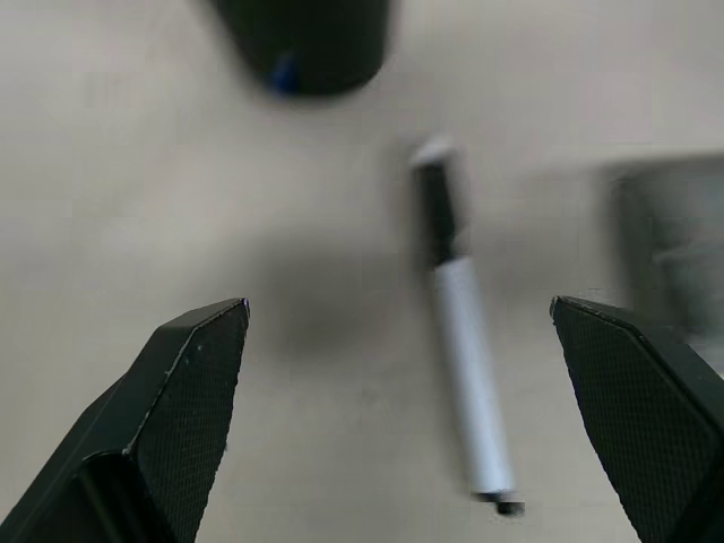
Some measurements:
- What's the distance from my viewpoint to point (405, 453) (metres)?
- 0.124m
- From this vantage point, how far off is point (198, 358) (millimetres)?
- 74mm
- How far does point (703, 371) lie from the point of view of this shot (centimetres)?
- 6.4cm
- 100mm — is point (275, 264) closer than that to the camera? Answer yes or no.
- No
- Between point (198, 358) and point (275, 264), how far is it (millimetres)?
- 66mm
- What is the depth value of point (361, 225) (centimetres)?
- 14.1cm
